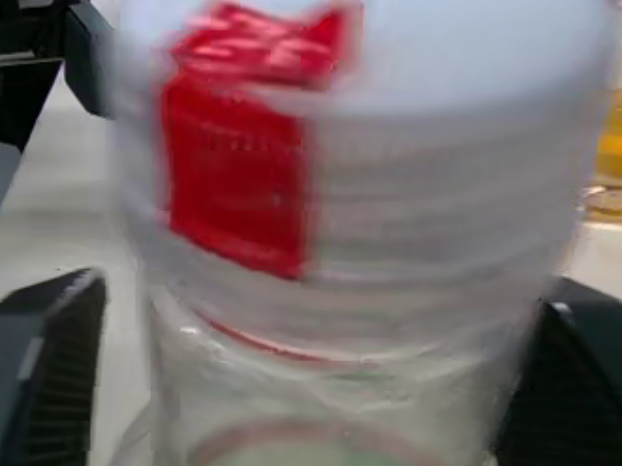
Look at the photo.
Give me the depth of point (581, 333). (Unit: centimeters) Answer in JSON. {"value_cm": 7}
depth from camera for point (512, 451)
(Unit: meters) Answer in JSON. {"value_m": 0.08}
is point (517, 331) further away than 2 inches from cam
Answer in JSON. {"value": true}
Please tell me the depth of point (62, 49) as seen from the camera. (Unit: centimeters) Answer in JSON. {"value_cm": 25}
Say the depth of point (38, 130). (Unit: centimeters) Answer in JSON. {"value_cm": 39}
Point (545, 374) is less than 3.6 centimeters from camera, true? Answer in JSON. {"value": false}
